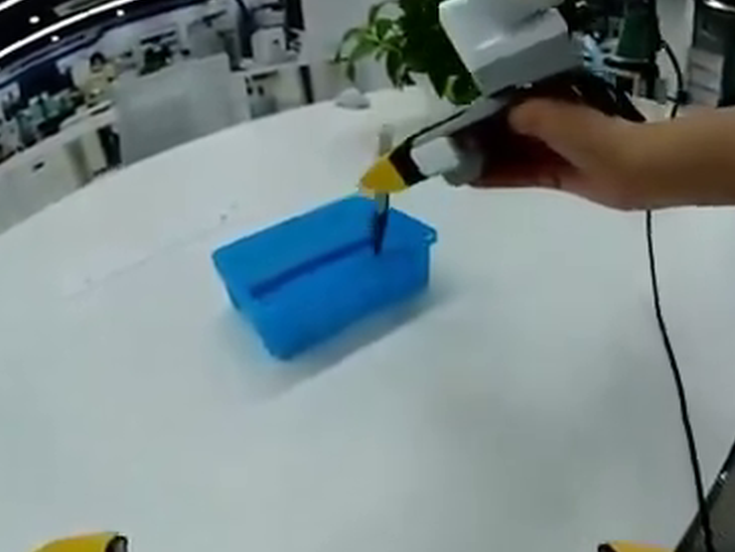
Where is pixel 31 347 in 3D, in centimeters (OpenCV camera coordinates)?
(-39.0, 6.8, 37.5)

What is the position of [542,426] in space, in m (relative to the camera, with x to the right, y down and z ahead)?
(0.118, 0.097, 0.253)

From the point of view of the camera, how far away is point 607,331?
1.049 feet

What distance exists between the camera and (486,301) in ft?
1.196

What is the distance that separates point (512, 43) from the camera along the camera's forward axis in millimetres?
197

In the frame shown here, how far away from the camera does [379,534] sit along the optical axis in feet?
0.672

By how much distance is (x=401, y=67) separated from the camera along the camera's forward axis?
2.243 ft

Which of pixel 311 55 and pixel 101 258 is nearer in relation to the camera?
pixel 101 258

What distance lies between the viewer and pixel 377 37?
64.6 centimetres

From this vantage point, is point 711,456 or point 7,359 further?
point 7,359

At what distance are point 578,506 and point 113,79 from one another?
17.622 feet

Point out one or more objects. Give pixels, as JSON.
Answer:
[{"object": "container", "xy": [313, 289]}]

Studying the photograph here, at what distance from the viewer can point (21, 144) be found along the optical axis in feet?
10.736

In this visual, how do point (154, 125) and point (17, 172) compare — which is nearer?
point (154, 125)

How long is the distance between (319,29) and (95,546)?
329.9 centimetres

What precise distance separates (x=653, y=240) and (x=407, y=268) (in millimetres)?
324

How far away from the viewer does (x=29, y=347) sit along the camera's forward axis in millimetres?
376

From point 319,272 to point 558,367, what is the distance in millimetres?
238
